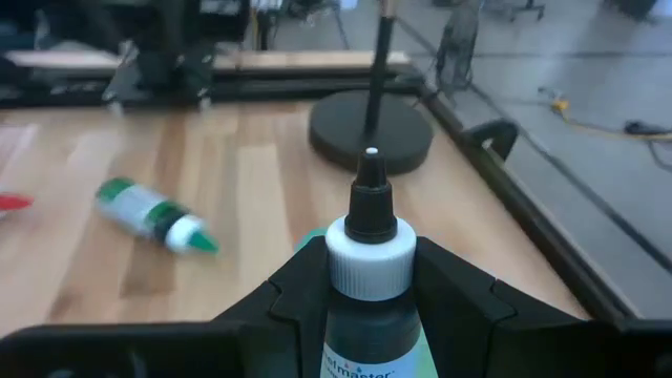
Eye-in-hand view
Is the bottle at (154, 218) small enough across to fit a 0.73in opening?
no

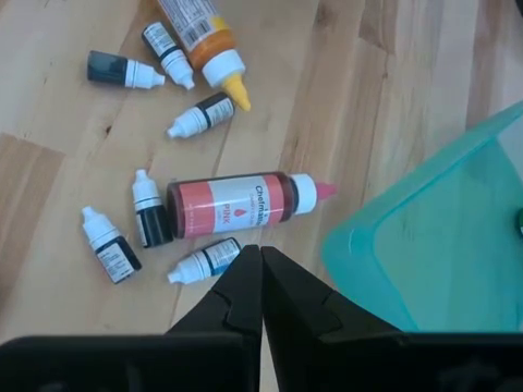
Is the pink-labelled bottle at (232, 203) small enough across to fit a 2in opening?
yes

